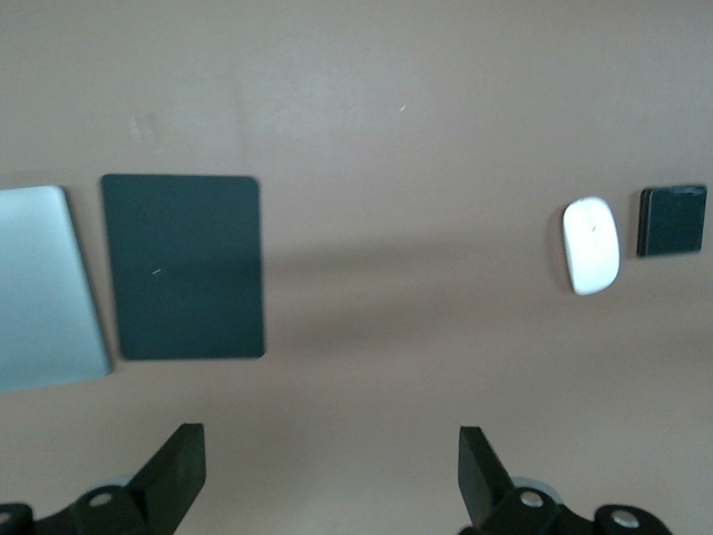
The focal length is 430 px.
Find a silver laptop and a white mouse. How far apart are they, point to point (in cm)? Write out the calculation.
Silver laptop: at (50, 333), depth ≈ 45.9 cm
White mouse: at (587, 222), depth ≈ 49.4 cm
Gap across the image ≈ 60.7 cm
Depth gap = 49.4 - 45.9 = 3.5 cm
Distance = √(gap across the image² + depth gap²) = √(60.7² + 3.5²) = 60.8 cm
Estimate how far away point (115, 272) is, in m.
0.464
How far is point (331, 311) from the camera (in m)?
0.500
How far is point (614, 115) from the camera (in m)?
0.484
